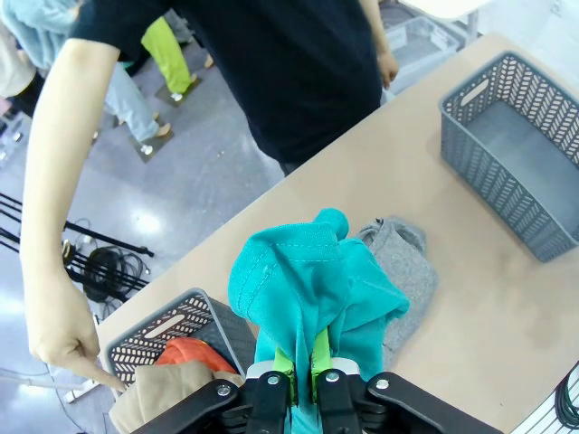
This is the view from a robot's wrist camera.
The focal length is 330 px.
does the orange-red garment near 185,353 sit closer to the lens than the surface at 100,187 does yep
depth of the surface at 459,358 42.1 cm
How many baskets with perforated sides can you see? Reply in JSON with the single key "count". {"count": 2}
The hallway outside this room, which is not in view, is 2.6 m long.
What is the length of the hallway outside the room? The hallway outside the room is 2.6 m long.
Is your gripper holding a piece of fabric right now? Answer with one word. Yes
What's the z-distance of the surface at 494,178 from the camera? 41.1 cm
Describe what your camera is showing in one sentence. My gripper is holding a teal cloth above a beige table with a grey cloth and grey baskets on it, while a person in a dark top stands alongside and other people are in the background.
